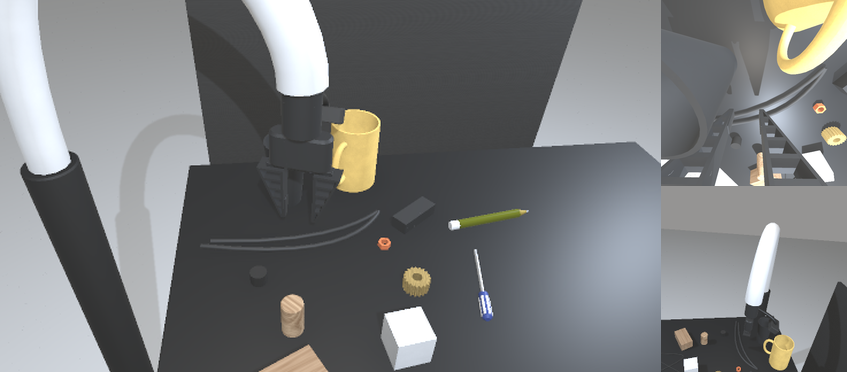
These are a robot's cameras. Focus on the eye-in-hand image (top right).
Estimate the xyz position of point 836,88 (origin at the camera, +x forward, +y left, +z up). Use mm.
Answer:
(144, -136, 8)

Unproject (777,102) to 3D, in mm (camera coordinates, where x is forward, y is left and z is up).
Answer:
(152, -40, -16)

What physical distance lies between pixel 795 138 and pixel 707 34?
0.260m

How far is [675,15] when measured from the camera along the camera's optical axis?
0.347 feet

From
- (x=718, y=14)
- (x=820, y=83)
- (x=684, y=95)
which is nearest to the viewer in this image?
(x=684, y=95)

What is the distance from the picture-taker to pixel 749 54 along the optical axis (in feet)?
0.406

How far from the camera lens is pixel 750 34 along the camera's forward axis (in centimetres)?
11.3

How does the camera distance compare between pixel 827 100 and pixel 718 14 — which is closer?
pixel 718 14

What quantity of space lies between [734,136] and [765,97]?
12.6 cm

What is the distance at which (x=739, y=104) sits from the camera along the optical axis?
16.5 cm

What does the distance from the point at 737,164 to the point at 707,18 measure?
35.0cm

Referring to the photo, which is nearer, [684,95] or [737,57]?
[684,95]

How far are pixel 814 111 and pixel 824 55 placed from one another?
0.167 meters

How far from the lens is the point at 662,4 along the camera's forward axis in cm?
10.1

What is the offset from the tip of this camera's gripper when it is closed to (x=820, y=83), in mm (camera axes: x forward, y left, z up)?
(3, -118, 46)

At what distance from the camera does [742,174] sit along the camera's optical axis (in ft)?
1.002

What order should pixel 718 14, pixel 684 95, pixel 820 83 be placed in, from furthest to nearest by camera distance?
pixel 820 83, pixel 718 14, pixel 684 95

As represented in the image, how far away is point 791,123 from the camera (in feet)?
0.607

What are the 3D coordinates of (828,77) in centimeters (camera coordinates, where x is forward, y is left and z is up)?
(13.6, -11.5, 2.5)

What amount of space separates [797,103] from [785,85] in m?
0.044

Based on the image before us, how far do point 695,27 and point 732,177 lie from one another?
0.439 meters

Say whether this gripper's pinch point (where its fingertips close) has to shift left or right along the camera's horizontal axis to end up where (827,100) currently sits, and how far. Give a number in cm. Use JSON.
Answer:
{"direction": "right", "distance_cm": 14.2}

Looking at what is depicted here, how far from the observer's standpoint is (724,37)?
0.115m

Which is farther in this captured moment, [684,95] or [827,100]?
[827,100]

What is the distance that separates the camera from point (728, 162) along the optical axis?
0.269 metres

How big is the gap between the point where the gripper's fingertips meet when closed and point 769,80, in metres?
0.063
